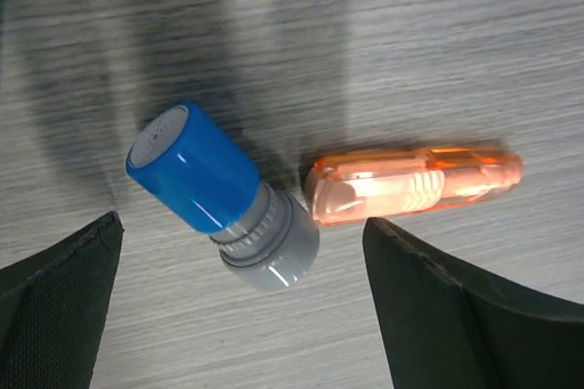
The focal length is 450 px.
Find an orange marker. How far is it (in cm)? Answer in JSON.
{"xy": [350, 187], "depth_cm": 15.4}
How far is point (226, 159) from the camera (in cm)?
12.7
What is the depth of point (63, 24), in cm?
11.6
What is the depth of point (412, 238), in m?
0.118
